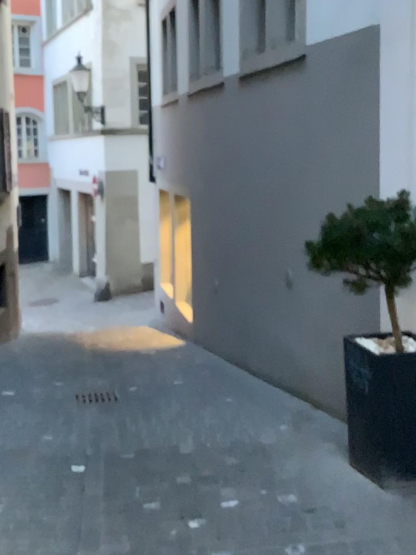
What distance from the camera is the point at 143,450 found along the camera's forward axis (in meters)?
5.06

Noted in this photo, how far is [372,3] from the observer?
434 cm

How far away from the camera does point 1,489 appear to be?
4.25 metres

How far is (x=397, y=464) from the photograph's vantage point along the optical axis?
421 cm

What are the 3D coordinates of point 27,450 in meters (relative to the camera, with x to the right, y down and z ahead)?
(-1.15, 1.10, 5.01)

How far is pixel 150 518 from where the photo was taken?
12.6 ft

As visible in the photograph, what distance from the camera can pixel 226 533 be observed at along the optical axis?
143 inches

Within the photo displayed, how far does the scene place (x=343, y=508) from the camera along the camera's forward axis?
3893mm

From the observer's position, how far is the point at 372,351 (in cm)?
436

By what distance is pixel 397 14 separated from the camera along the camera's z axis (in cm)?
446
